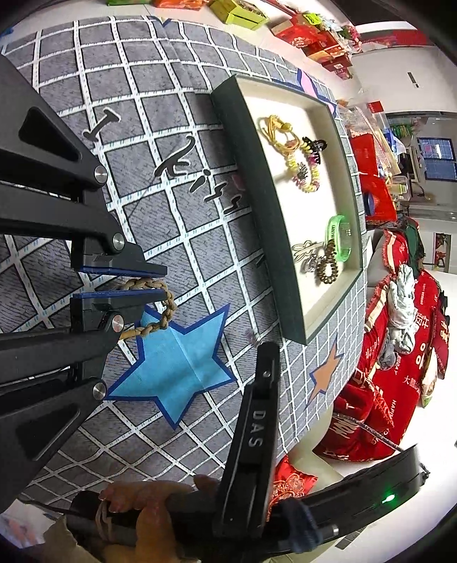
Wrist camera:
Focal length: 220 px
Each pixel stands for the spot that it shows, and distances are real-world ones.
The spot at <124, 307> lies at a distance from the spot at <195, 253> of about 9.5 cm.
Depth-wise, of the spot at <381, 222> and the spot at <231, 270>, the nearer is the spot at <231, 270>.
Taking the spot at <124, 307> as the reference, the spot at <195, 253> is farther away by 8.7 cm.
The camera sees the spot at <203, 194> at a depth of 16.4 cm.
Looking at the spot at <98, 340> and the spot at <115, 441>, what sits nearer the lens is the spot at <98, 340>.
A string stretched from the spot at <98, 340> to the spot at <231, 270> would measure 14.1 cm.
